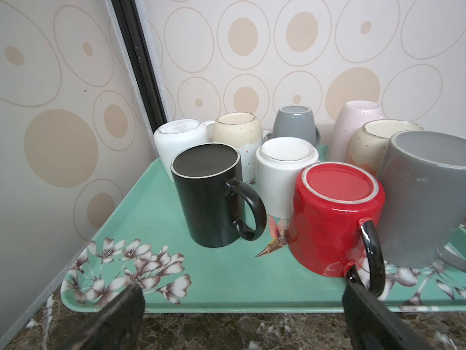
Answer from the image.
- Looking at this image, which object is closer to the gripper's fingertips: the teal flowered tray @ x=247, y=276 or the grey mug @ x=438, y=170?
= teal flowered tray
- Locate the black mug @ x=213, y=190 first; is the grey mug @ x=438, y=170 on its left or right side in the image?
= right
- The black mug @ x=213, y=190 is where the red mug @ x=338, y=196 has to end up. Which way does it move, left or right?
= left
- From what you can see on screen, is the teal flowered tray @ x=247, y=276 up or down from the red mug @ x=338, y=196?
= down
